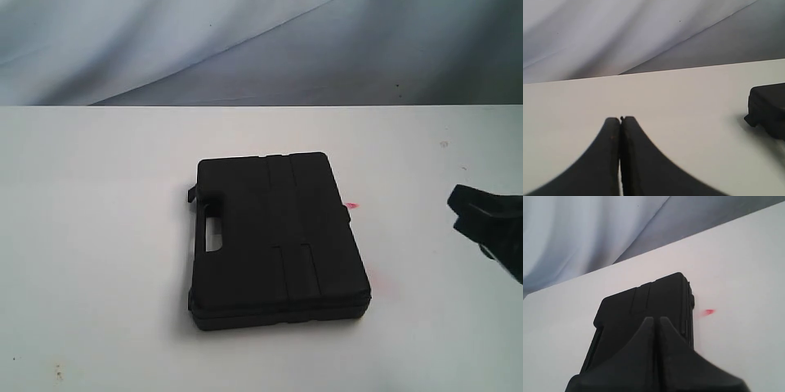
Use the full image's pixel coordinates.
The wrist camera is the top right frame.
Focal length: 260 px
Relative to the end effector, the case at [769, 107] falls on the right.
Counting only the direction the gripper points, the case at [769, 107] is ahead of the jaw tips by 259 mm.
